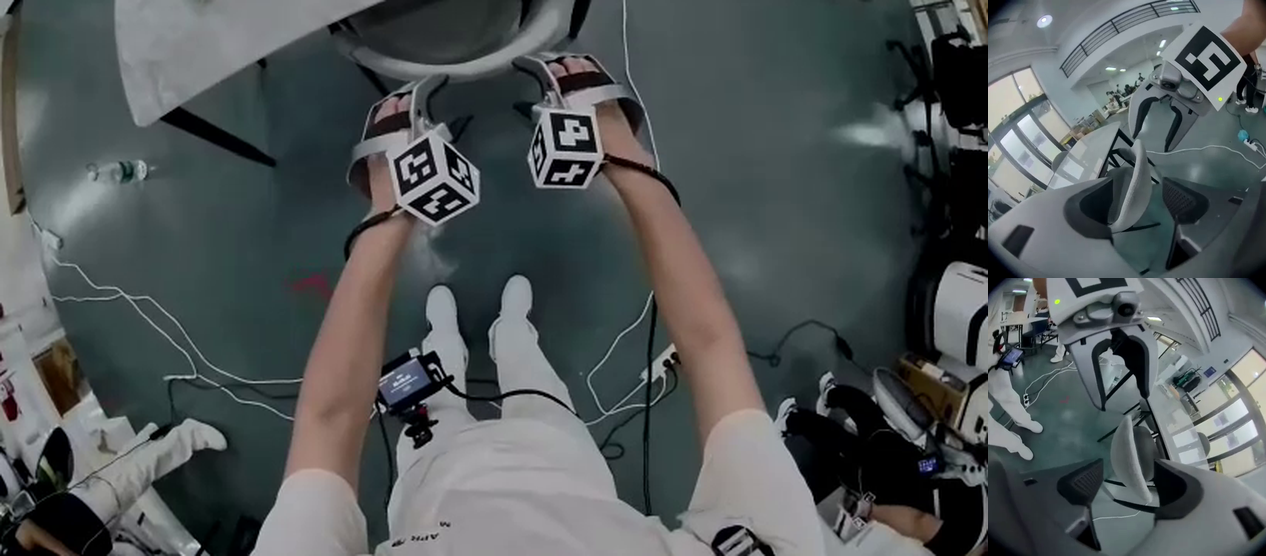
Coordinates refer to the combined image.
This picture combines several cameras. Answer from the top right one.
Q1. Order the surface at x=1154, y=157 and the surface at x=1101, y=117 by distance to the camera: which is closest?
A1. surface at x=1154, y=157

Q2. In this picture, how far from the camera is the surface at x=1187, y=150, in meters? Just the number.
A2. 0.90

Q3. I want the one farther from the camera, the surface at x=1087, y=117 or the surface at x=1103, y=98.
A3. surface at x=1103, y=98

Q4. Tell me the distance from the viewpoint to the surface at x=1213, y=150. Use meters. Just the number.
A4. 0.67

Q5. Check whether the distance from the camera to the surface at x=1095, y=70 exceeds 2 m. Answer yes or no.
A5. Yes

